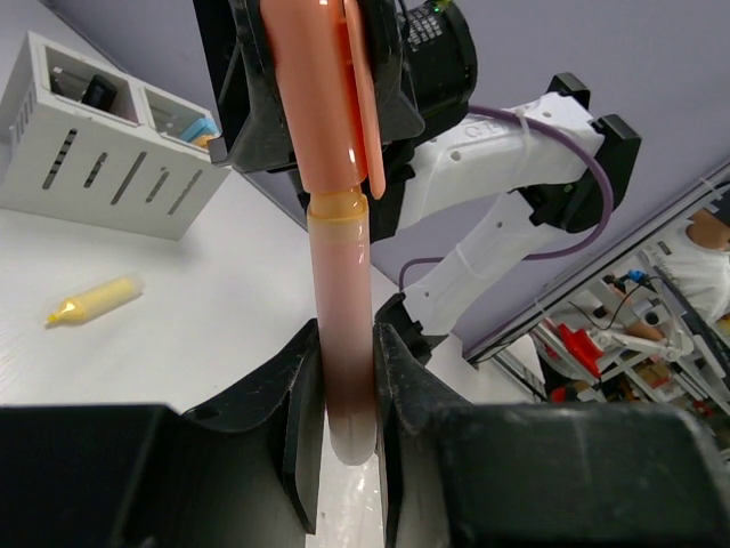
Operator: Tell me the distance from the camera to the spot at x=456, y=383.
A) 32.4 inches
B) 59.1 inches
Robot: A) 32.4 inches
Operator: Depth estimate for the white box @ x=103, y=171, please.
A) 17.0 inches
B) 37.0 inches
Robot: A) 17.0 inches
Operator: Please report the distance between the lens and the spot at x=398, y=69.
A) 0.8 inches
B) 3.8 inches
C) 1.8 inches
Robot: B) 3.8 inches
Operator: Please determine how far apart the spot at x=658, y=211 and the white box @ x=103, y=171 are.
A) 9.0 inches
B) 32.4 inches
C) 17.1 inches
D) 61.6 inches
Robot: B) 32.4 inches
